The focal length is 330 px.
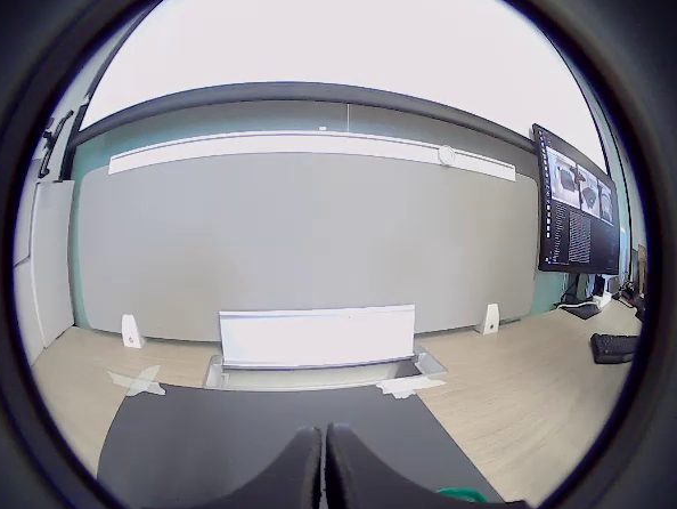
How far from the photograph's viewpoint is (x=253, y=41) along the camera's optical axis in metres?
0.403

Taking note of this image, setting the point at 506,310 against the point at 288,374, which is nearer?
the point at 288,374

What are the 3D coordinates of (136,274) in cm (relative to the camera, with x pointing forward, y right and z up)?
(42.4, -33.2, -2.9)

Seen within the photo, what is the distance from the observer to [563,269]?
55.3 cm

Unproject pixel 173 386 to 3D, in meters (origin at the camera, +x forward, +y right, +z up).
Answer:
(0.341, -0.222, -0.176)

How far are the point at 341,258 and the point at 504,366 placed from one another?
320mm

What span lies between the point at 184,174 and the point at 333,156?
0.752 ft

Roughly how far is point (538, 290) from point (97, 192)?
3.243ft

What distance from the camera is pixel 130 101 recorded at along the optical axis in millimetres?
376

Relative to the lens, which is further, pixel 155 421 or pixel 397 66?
pixel 397 66

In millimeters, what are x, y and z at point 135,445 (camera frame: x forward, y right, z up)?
(184, -214, -199)

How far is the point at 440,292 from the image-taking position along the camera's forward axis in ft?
1.746

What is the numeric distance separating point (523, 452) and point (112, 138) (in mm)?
803

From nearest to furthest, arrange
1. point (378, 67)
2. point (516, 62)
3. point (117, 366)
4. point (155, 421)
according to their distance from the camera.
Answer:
point (155, 421) → point (117, 366) → point (378, 67) → point (516, 62)

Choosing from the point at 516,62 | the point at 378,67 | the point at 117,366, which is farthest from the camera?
the point at 516,62

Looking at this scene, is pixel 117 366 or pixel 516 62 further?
pixel 516 62

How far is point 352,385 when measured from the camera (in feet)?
1.469

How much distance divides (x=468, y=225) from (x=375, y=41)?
15.12 inches

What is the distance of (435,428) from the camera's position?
0.287 m

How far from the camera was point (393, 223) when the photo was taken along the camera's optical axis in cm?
49.3

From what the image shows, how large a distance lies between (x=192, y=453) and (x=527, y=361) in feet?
1.656

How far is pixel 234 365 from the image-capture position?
0.452 meters

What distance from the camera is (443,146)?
488mm
